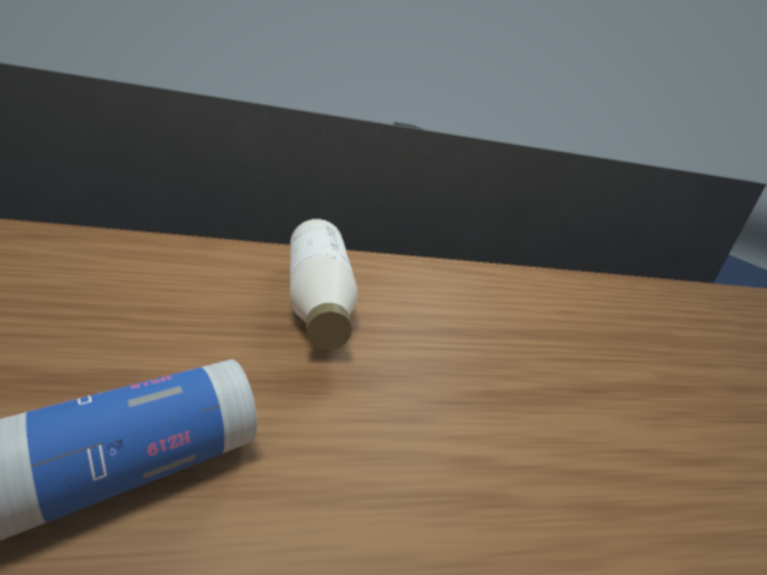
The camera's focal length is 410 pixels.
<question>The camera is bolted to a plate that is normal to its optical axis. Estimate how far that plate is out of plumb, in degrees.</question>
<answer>25 degrees</answer>
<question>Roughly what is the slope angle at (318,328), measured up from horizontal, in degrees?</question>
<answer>90 degrees</answer>
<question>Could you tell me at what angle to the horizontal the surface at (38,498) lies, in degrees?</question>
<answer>79 degrees</answer>
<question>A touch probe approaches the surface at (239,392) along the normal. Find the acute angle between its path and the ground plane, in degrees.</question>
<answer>53 degrees</answer>
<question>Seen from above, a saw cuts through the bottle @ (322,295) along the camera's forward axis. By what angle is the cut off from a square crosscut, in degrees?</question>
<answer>79 degrees</answer>
